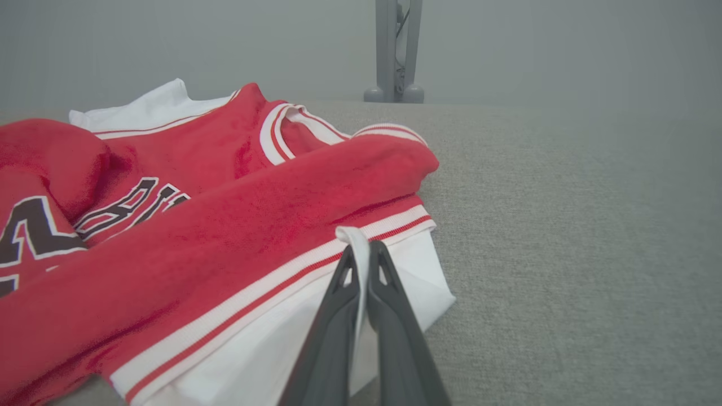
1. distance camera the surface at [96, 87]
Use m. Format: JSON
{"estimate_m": 0.547}
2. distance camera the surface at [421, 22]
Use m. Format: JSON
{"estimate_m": 0.437}
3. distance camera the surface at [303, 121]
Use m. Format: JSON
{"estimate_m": 0.220}
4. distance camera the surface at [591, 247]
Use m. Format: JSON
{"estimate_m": 0.149}
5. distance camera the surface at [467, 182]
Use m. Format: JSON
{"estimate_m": 0.182}
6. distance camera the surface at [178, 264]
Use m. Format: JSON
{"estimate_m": 0.115}
